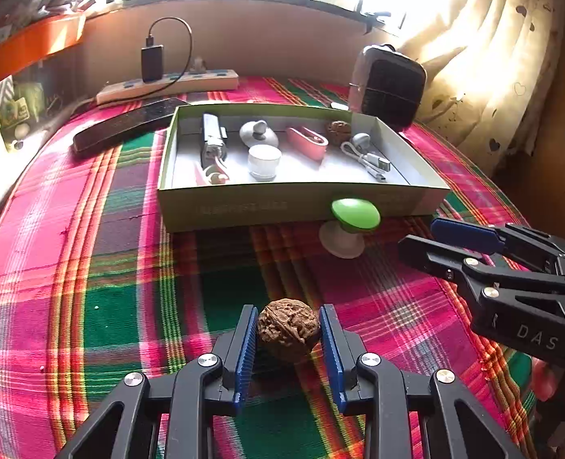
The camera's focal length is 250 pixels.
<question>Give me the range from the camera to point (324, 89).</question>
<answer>0.489 m</answer>
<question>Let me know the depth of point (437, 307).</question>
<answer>0.146 m</answer>
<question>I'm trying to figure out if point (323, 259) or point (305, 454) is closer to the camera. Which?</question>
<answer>Point (305, 454)</answer>
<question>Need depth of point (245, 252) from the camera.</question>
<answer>0.154 m</answer>
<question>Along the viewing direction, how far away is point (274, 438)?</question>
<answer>0.084 m</answer>
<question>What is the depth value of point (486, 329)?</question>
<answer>0.070 m</answer>
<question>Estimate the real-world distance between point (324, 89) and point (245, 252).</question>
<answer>0.481 m</answer>
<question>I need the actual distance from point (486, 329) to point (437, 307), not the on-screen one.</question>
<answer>0.082 m</answer>
